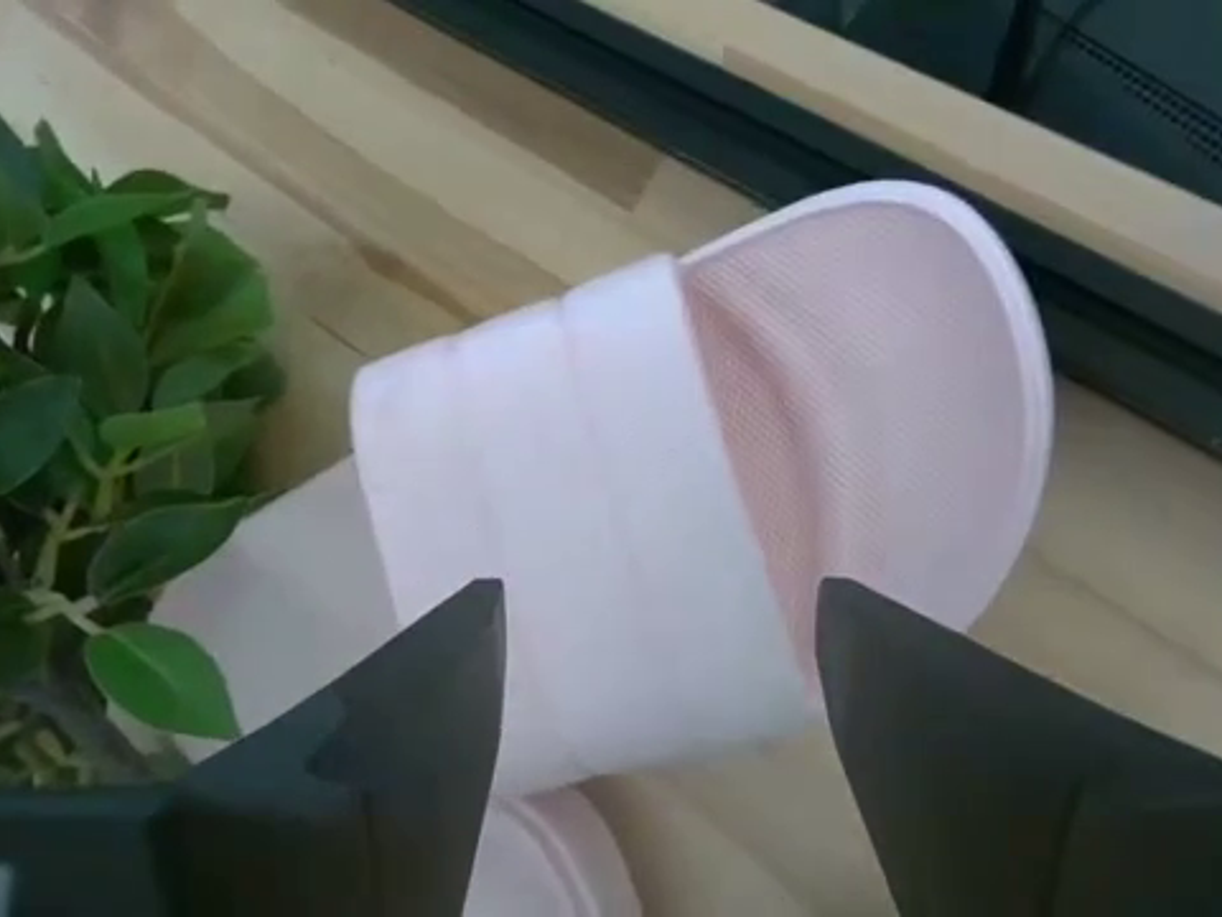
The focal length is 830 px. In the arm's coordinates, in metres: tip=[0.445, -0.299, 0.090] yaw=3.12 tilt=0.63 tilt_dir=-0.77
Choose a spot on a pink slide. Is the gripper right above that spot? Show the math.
Pink slide: at (744, 424)
Spot straight below the gripper: (762, 581)
Gap right in the picture ≈ -0.005 m
Gap up in the picture ≈ 0.028 m
Picture right, in the arm's axes = (cos(yaw), sin(yaw)) = (cos(3.12), sin(3.12)) = (-1.000, 0.022)
Picture up, in the arm's axes = (-sin(yaw), cos(yaw)) = (-0.022, -1.000)
Move = gap right × picture right + gap up × picture up = -0.005 × (-1.000, 0.022) + 0.028 × (-0.022, -1.000) = (0.004, -0.028) m
New position = tip + move = (0.445, -0.299) + (0.004, -0.028) = (0.449, -0.327) m
Length of the move = √(0.004² + (-0.028)²) = 0.028 m
Lined up (within 0.02 m)? 0.028 ≥ 0.02, so no
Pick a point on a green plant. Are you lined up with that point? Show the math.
Green plant: at (105, 327)
Spot straight below the gripper: (762, 581)
Gap right in the picture ≈ -0.145 m
Gap up in the picture ≈ 0.053 m
Picture right, in the arm's axes = (cos(yaw), sin(yaw)) = (cos(3.12), sin(3.12)) = (-1.000, 0.022)
Picture up, in the arm's axes = (-sin(yaw), cos(yaw)) = (-0.022, -1.000)
Move = gap right × picture right + gap up × picture up = -0.145 × (-1.000, 0.022) + 0.053 × (-0.022, -1.000) = (0.144, -0.056) m
New position = tip + move = (0.445, -0.299) + (0.144, -0.056) = (0.589, -0.355) m
Length of the move = √(0.144² + (-0.056)²) = 0.155 m
Lined up (within 0.02 m)? 0.155 ≥ 0.02, so no
